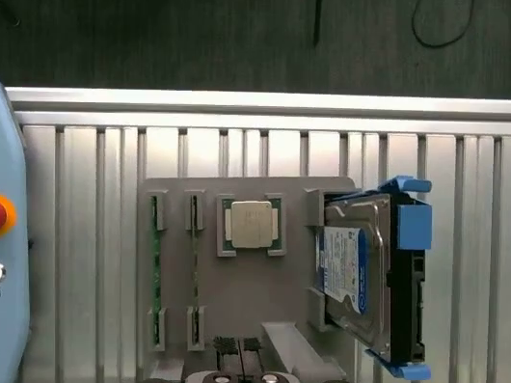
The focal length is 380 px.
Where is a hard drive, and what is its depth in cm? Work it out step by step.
Pixel: (373, 240)
Edge pixels: (367, 347), (376, 190)
Span in pixels = √((376 − 367)² + (347 − 190)²) = 157 px
True span ≈ 10.4 cm
Depth = focal length × true span / span in pixels = 380 × 10.4 / 157 = 25.2 cm
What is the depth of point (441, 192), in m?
0.383
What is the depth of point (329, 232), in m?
0.324
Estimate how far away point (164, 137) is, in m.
0.371
